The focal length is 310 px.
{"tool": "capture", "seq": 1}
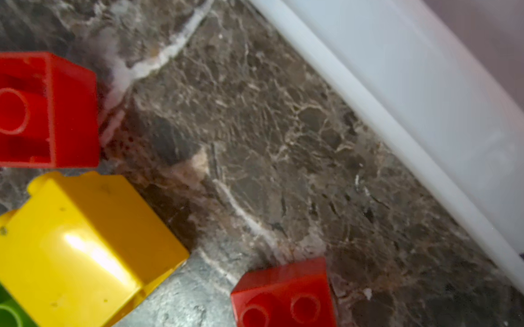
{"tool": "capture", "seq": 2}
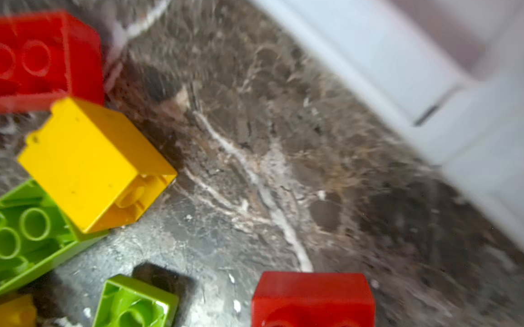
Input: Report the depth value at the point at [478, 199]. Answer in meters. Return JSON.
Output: {"answer_m": 0.096}
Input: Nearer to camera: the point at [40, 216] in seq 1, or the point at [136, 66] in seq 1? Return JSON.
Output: {"answer": "point at [40, 216] in seq 1"}
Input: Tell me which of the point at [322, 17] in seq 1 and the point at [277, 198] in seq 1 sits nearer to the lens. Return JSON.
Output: {"answer": "point at [322, 17] in seq 1"}
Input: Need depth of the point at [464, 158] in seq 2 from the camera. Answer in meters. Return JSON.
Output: {"answer_m": 0.092}
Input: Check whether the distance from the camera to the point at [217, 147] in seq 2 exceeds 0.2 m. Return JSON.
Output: {"answer": false}
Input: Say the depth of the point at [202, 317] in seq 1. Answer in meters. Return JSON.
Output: {"answer_m": 0.118}
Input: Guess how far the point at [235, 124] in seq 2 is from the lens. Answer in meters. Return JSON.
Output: {"answer_m": 0.148}
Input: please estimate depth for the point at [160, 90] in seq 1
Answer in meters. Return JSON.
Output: {"answer_m": 0.120}
